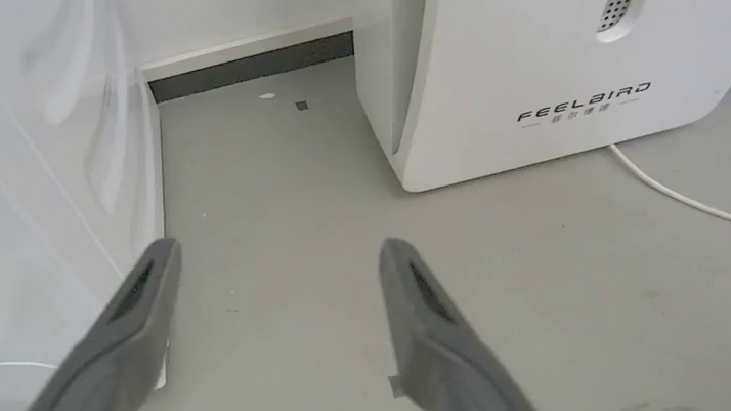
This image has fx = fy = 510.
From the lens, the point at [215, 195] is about 65 cm away.
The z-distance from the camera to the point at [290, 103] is 77 cm.
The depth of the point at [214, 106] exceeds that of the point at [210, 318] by 26 cm.
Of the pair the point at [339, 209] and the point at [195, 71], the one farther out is the point at [195, 71].
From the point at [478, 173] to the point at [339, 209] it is 17 cm.
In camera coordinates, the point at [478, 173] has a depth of 62 cm.
